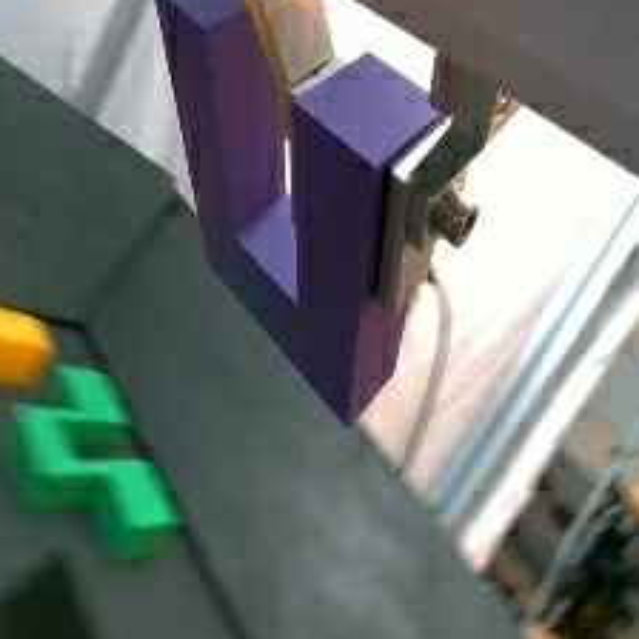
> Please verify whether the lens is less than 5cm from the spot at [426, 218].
no
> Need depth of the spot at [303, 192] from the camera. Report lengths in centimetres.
roughly 13.5cm
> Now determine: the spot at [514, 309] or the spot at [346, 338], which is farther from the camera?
the spot at [514, 309]
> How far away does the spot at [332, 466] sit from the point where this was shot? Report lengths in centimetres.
roughly 48.4cm
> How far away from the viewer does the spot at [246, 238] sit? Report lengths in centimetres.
roughly 18.7cm
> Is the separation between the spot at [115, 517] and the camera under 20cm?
no
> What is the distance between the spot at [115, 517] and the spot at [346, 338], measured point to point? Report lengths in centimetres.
roughly 30.8cm
